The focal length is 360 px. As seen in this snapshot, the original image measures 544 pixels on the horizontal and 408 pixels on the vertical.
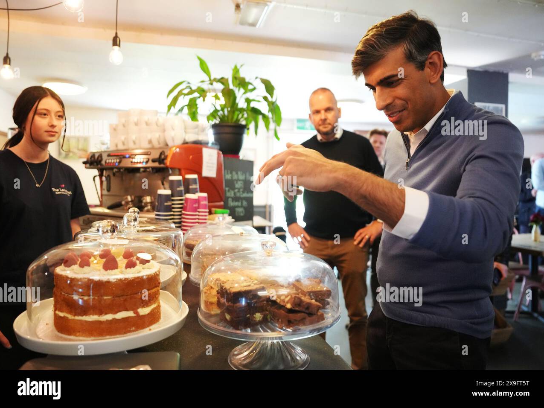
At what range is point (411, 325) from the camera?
4.13 feet

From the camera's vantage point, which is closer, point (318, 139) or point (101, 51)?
point (318, 139)

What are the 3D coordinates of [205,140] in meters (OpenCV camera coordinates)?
(-0.57, -0.55, 3.15)

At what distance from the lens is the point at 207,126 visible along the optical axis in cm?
331

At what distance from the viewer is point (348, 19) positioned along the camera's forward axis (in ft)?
14.6

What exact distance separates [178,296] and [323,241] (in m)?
1.83

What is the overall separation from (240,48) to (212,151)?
9.34 feet

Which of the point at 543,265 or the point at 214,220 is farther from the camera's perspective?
the point at 543,265

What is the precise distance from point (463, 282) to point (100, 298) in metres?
1.10

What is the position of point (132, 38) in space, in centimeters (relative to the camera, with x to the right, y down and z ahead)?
(-184, -218, 480)

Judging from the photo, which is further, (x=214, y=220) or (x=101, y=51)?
(x=101, y=51)

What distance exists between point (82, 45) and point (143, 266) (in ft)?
16.2

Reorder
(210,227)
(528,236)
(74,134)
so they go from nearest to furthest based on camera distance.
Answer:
(210,227), (528,236), (74,134)

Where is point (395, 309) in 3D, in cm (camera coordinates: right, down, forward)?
(44, 38, 130)

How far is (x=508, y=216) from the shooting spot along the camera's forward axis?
2.96ft

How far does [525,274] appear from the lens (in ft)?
15.1

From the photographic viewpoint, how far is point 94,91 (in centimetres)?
804

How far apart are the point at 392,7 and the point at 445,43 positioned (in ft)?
4.83

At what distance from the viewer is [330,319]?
1.05 metres

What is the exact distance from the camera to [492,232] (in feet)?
2.83

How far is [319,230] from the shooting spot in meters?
2.93

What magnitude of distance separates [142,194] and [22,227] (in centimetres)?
138

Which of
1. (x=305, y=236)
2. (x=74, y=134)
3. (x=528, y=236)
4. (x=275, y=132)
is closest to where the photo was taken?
(x=305, y=236)
